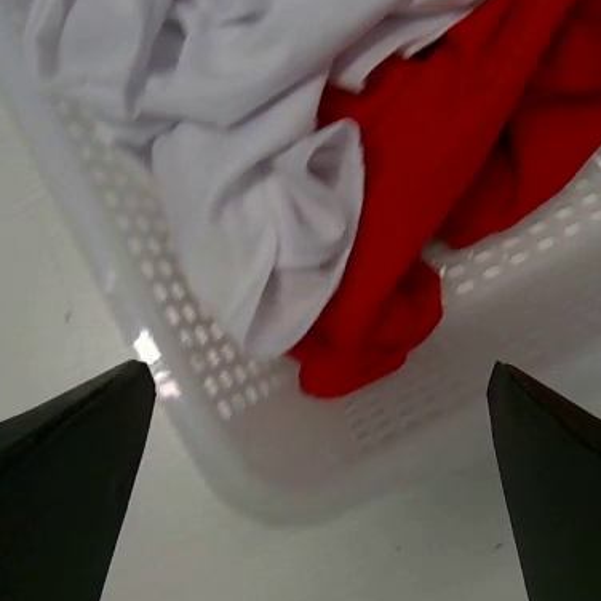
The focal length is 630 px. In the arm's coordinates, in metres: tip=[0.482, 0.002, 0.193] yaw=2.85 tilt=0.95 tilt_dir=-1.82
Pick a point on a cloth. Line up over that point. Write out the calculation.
Cloth: at (478, 128)
Spot straight below the gripper: (347, 364)
Offset right in the picture: about 0.049 m
Offset up in the picture: about 0.087 m
Picture right, in the arm's axes = (cos(yaw), sin(yaw)) = (cos(2.85), sin(2.85)) = (-0.958, 0.287)
Picture up, in the arm's axes = (-sin(yaw), cos(yaw)) = (-0.287, -0.958)
Move = offset right * picture right + offset up * picture up = 0.049 * (-0.958, 0.287) + 0.087 * (-0.287, -0.958) = (-0.072, -0.069) m
Goal = tip + move = (0.482, 0.002) + (-0.072, -0.069) = (0.410, -0.067) m
Length of the move = sqrt((-0.072)^2 + (-0.069)^2) = 0.100 m
Already lined up (within 0.02 m)? 0.100 >= 0.02, so no
